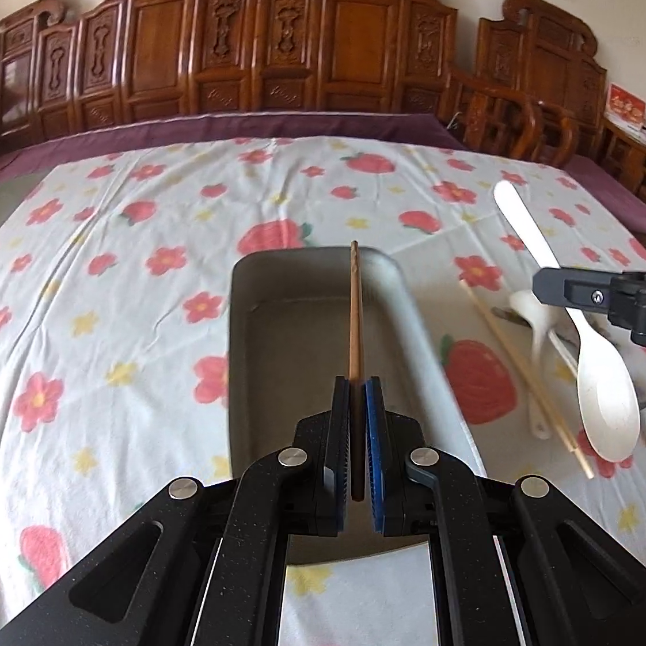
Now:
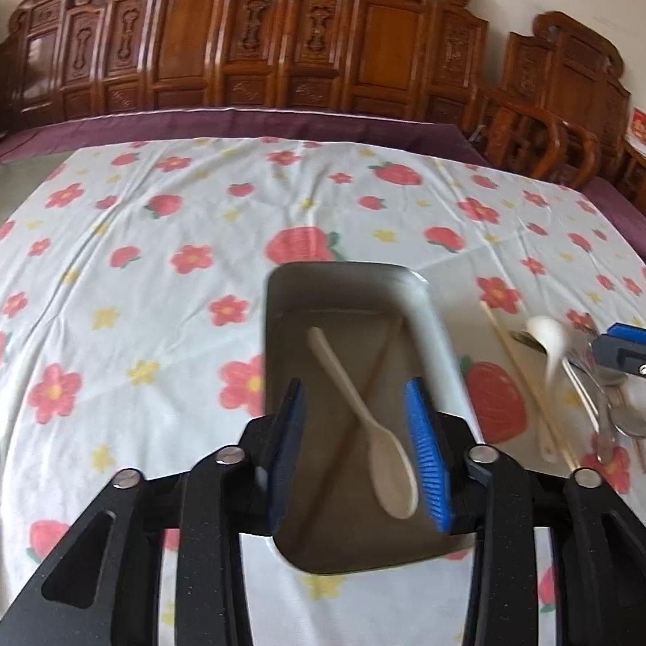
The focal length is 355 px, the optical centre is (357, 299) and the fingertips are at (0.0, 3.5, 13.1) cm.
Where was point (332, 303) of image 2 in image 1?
[304, 291]
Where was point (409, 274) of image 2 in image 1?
[379, 255]
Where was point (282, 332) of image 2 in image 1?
[255, 324]
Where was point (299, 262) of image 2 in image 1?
[264, 252]
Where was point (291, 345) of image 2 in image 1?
[265, 336]
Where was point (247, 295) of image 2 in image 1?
[220, 290]
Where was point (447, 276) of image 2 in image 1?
[424, 258]
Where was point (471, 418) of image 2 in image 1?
[451, 401]
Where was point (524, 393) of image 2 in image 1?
[511, 369]
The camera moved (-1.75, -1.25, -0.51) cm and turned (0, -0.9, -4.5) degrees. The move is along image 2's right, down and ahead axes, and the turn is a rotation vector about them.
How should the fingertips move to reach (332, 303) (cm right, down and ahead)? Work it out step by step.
In image 1: (304, 291)
Lens distortion: small
Without the rotation = (304, 291) rotated by (0, 0.9, 4.5) degrees = (310, 287)
Shift in x = 310 - 332 = -22 px
Pixels from centre = 310 - 357 = -47 px
Depth = (focal length * move right - pixels from centre * move ahead) / shift = (355 * (-1.75) - (-47) * (-0.51)) / (-22) = (-621.25 - 23.97) / (-22) = -645.22 / (-22) = 29.3 cm
Right of the camera = (x - centre x) * depth / focal length = (332 - 357) * 29.3 / 355 = -2.1 cm
Down from the camera = (y - centre y) * depth / focal length = (303 - 299) * 29.3 / 355 = 0.3 cm
From the fingertips = (right, down, depth) - fingertips = (-2.1, 0.3, 29.3) - (0.0, 3.5, 13.1) = (-2.1, -3.2, 16.2) cm
Between the fingers? no
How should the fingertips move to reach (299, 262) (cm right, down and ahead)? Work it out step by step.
In image 1: (264, 252)
Lens distortion: too large to triangulate
Depth by eye ≈ 25.9 cm
Right of the camera = (x - centre x) * depth / focal length = (299 - 357) * 25.9 / 355 = -4.2 cm
Down from the camera = (y - centre y) * depth / focal length = (262 - 299) * 25.9 / 355 = -2.7 cm
From the fingertips = (right, down, depth) - fingertips = (-4.2, -2.7, 25.9) - (0.0, 3.5, 13.1) = (-4.2, -6.2, 12.8) cm
Between the fingers? no
